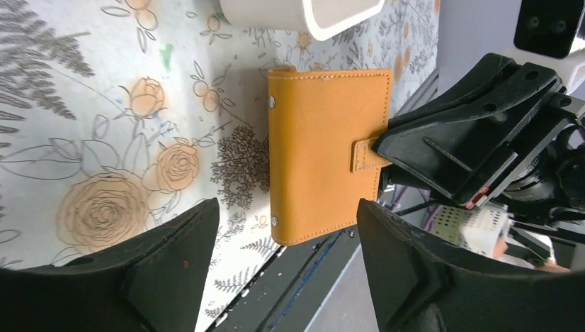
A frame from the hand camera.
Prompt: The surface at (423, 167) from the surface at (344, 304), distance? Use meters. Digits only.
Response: 0.271

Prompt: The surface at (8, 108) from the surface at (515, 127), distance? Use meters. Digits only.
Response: 0.264

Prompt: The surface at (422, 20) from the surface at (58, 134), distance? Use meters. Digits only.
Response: 0.525

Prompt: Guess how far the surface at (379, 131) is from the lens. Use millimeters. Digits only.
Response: 192

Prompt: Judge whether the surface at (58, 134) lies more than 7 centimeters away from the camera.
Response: yes

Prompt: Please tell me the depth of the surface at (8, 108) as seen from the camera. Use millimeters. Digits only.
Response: 107

